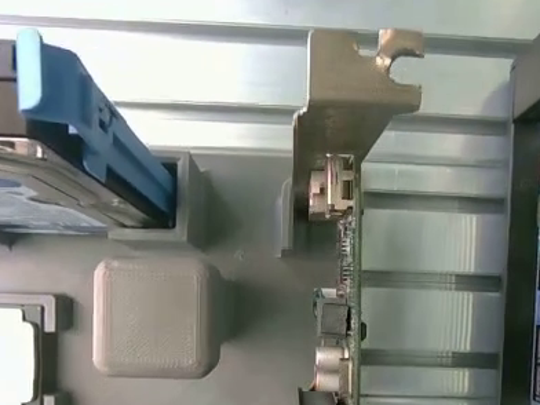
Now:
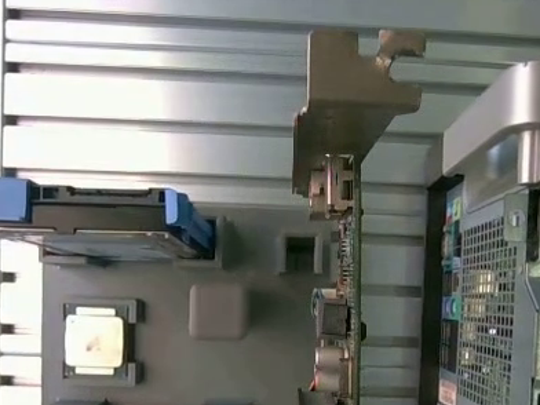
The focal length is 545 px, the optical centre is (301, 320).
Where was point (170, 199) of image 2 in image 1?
[24, 53]
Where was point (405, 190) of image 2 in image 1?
[475, 129]
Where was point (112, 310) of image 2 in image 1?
[17, 312]
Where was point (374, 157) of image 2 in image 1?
[426, 77]
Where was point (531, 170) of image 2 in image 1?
out of view
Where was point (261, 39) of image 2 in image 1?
out of view
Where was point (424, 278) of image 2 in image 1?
[508, 263]
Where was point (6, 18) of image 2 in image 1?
out of view
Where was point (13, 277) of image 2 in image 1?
out of view
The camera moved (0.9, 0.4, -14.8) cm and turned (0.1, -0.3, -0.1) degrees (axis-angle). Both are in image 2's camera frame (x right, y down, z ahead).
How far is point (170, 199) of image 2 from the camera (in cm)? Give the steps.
Same point in image 1: (24, 53)
Lens distortion: small
Without the rotation = (24, 53) rotated by (-0.1, 0.3, 0.1) degrees = (28, 54)
Disparity in y = 54 - 199 = -145 px
Pixels from centre = 54 - 320 = -266 px
Depth = (focal length * move down - pixels from centre * move ahead) / disparity = (545 * 0.4 - (-266) * (-14.8)) / (-145) = (218 - 3936.8) / (-145) = -3718.8 / (-145) = 25.6 cm
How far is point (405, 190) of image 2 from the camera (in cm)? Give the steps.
Same point in image 1: (475, 129)
Lens distortion: small
Without the rotation = (475, 129) rotated by (-0.1, 0.3, 0.1) degrees = (478, 130)
Disparity in x = 478 - 405 = 73 px
Pixels from centre = 478 - 301 = 177 px
Depth = (focal length * move right - pixels from centre * move ahead) / disparity = (545 * 0.9 - 177 * (-14.8)) / 73 = (490.5 - (-2619.6)) / 73 = 3110.1 / 73 = 42.6 cm
